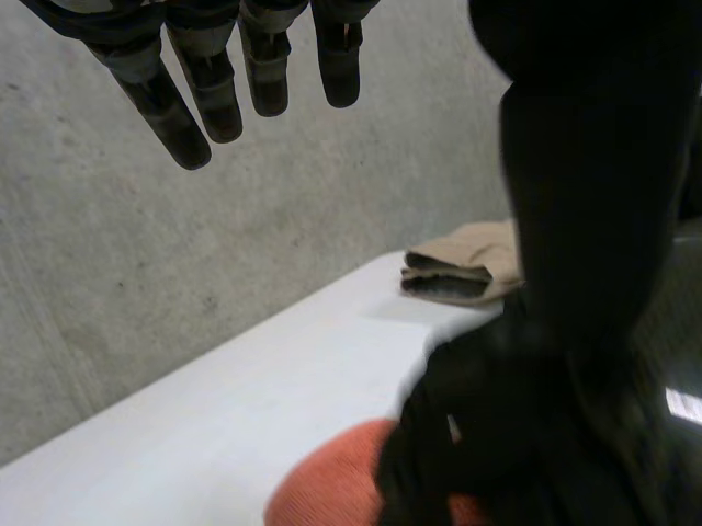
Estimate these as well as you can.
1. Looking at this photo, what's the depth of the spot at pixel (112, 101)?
59.2 cm
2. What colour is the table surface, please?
White
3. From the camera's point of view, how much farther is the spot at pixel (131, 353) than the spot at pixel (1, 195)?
10.1 cm
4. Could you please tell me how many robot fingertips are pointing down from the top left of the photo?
Four
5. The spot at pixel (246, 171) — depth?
73.2 cm
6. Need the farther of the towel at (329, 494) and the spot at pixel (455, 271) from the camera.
The spot at pixel (455, 271)
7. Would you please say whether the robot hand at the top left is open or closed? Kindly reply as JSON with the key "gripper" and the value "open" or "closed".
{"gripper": "open"}
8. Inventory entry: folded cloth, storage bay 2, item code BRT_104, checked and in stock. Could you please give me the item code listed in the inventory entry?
BRT_104
